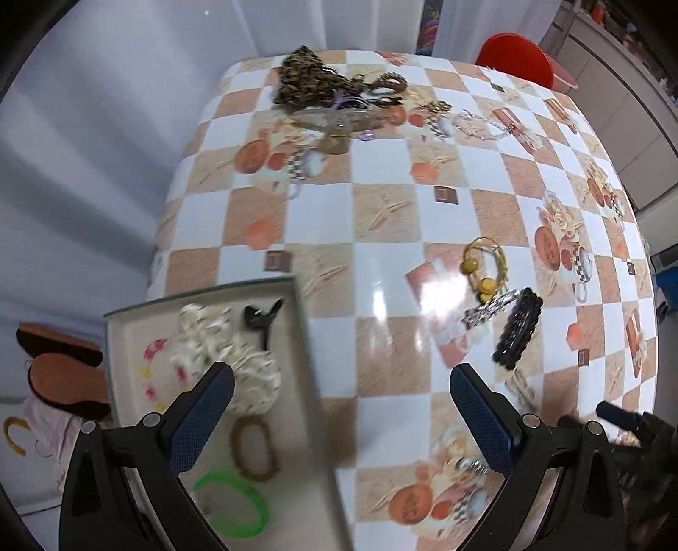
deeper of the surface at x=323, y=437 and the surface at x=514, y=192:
the surface at x=514, y=192
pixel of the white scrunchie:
x=229, y=352
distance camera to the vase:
vase not found
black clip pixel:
x=261, y=318
